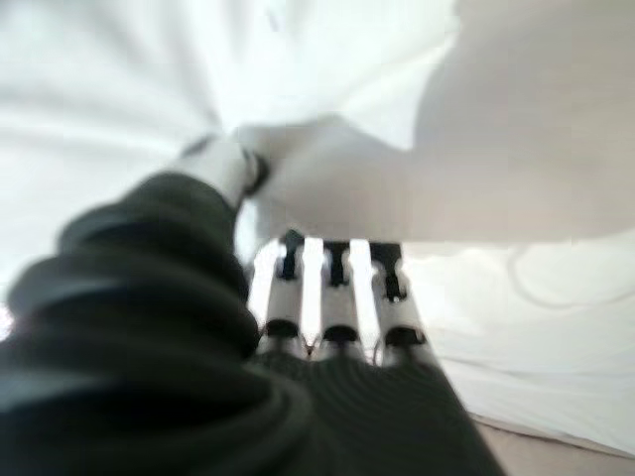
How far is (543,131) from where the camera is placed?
20.7cm

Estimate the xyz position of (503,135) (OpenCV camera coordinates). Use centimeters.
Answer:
(14.2, -5.7, 21.5)

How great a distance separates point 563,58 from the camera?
0.582 feet

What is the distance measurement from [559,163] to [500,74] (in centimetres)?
7.9

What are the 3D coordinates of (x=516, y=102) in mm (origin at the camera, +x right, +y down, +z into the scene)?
(140, -73, 200)

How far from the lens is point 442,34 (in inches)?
7.43

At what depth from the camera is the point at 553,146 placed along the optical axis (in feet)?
0.693

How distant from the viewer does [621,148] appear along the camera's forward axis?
19.9 centimetres

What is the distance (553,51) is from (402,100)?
82mm

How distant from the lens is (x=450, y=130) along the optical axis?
222 mm

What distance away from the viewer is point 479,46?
186 millimetres

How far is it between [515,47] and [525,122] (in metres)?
0.050

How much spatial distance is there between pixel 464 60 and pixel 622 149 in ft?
0.381

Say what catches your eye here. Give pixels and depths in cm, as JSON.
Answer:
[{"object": "cloth", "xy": [516, 128], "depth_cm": 21.0}]

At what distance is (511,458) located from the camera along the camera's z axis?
62.1 cm
